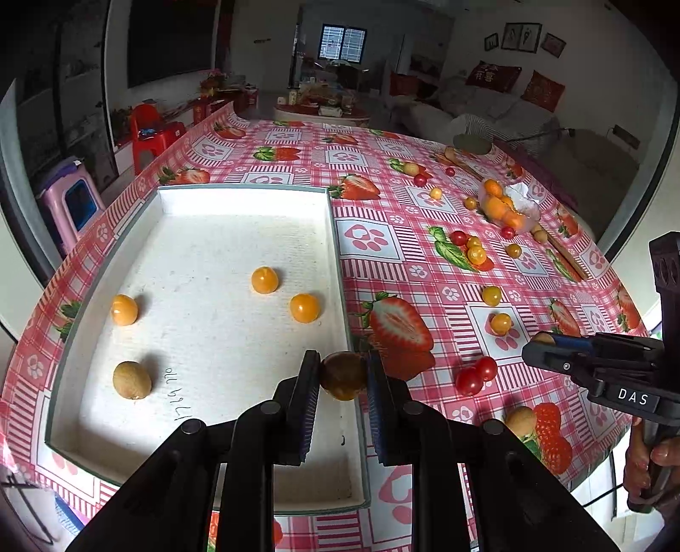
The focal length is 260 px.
<question>I want to know how far the spot at pixel (x=327, y=427) is from the camera. Use millimetres.</question>
<answer>~149 millimetres.</answer>
<question>Am I right that the spot at pixel (x=213, y=357) is closer to the camera than the spot at pixel (x=285, y=267), or not? Answer yes or no.</question>
<answer>Yes.</answer>
<question>I want to know how far the spot at pixel (x=313, y=505) is from the camera. Use millimetres.</question>
<answer>~113 millimetres.</answer>
<question>Tell me the distance from the viewpoint to the spot at pixel (x=379, y=137). Use millimetres.</question>
<answer>~579 millimetres.</answer>
<question>How far is the spot at pixel (x=163, y=261) from me, looking through this camera in millimetres?</question>
<answer>~211 millimetres.</answer>
<question>From the camera, how far is the spot at pixel (x=557, y=344) in millimetres?</question>
<answer>~139 millimetres.</answer>
<question>Between the spot at pixel (x=313, y=505) and the spot at pixel (x=163, y=261), what's the distance in millimetres?</question>
<answer>~240 millimetres.</answer>
